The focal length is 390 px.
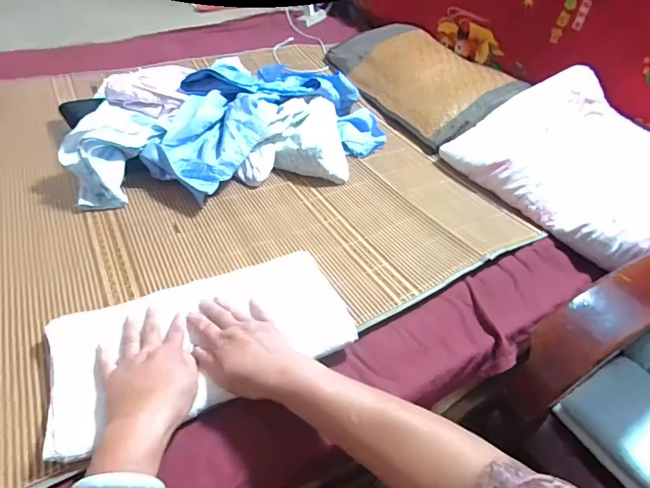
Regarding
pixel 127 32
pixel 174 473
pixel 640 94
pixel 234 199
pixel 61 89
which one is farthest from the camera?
pixel 127 32

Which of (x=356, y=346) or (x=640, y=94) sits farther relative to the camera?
(x=640, y=94)

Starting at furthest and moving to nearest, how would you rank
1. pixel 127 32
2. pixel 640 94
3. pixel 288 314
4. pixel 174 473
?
pixel 127 32
pixel 640 94
pixel 288 314
pixel 174 473

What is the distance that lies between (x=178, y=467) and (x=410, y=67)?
3.443ft

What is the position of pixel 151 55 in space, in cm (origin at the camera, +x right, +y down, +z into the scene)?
(-60.0, -65.1, 135.4)

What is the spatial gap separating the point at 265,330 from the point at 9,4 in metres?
1.755

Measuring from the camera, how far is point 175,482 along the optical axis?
1.293 feet

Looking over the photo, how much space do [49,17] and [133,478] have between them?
1817mm

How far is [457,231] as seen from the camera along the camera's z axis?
2.299 feet

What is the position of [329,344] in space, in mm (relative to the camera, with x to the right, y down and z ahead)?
(5, 128, 498)

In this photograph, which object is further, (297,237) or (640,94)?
(640,94)

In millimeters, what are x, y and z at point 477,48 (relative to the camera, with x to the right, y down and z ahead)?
(446, -570, 1139)

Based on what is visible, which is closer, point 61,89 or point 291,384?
point 291,384

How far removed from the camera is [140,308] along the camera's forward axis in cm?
51.5

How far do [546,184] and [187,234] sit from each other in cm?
65.5

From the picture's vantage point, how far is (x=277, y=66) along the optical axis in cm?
99.5

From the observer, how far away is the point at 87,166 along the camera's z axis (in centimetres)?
64.3

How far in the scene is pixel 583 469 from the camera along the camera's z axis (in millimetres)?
568

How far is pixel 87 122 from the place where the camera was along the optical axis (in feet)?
2.248

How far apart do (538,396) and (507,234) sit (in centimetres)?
28.7

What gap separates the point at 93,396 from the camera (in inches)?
16.63

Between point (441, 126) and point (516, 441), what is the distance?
67.7 cm

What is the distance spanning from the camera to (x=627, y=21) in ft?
2.772
